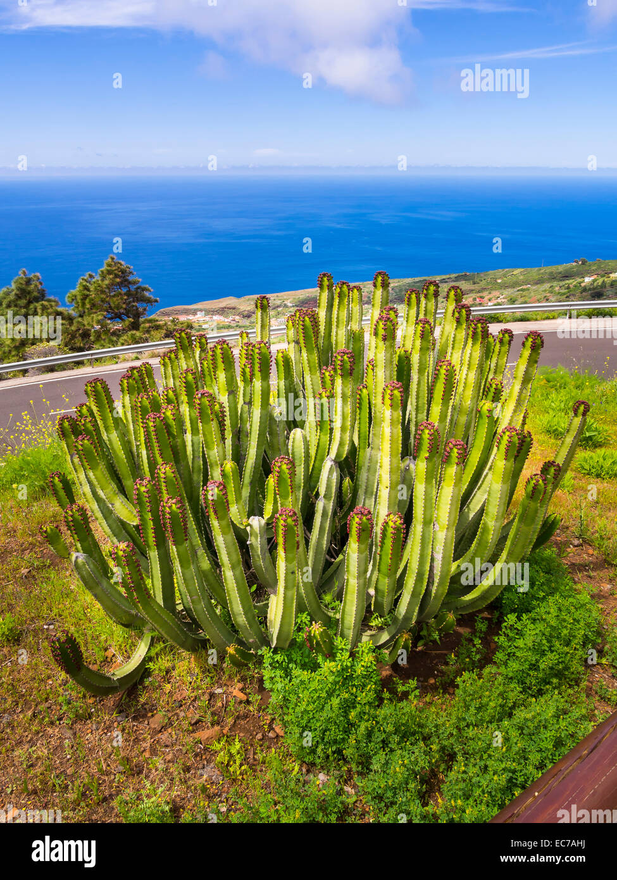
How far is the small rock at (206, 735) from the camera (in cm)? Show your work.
Edge pixels: (193, 737), (222, 729)
Physical span ≈ 22.9 cm
Span in the image = √((222 - 193)² + (737 - 729)²) = 30 px
Focal length ≈ 500 px
Distance = focal length × physical span / span in the image = 500 × 22.9 / 30 = 381.7 cm
